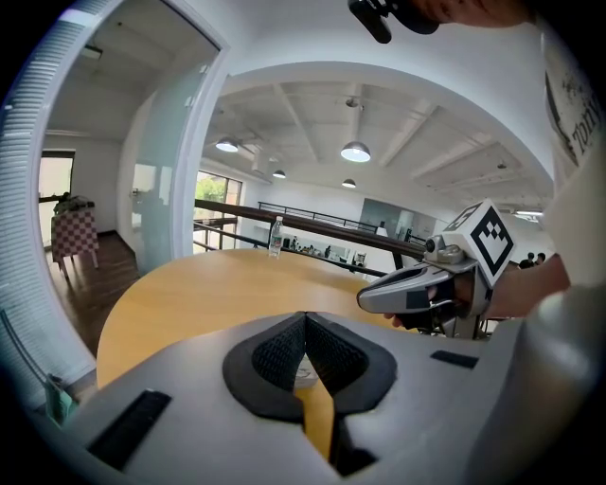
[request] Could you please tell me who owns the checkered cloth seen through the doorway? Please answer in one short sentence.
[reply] I can't tell who owns it from the photo.
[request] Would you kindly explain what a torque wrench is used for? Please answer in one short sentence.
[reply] A torque wrench is used to tighten a fastener to a specific torque.
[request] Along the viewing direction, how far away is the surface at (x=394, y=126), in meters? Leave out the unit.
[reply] 2.70
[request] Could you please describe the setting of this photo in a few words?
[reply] An indoor space with white walls
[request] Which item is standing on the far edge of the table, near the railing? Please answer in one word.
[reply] Bottle
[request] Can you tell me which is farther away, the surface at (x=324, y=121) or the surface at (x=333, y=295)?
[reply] surface at (x=324, y=121)
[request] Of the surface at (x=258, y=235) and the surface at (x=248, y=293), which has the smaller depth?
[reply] surface at (x=248, y=293)
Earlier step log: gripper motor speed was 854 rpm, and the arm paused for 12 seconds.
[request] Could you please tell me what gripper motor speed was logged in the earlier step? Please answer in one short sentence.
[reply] The logged gripper motor speed was 854 rpm.
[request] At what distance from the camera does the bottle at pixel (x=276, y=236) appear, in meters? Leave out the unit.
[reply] 0.77
